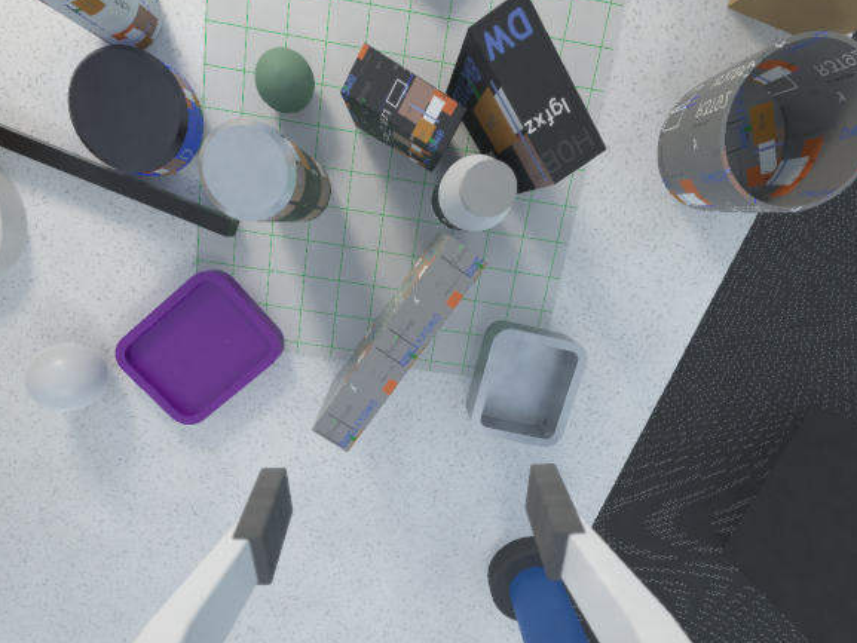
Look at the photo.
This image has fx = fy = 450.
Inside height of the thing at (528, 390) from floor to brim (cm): 2.7 cm
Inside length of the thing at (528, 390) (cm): 8.2 cm
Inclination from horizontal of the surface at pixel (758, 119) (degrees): 0°
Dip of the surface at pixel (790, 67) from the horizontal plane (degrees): 88°
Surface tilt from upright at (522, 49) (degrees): 90°
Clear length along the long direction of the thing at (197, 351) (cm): 10.8 cm
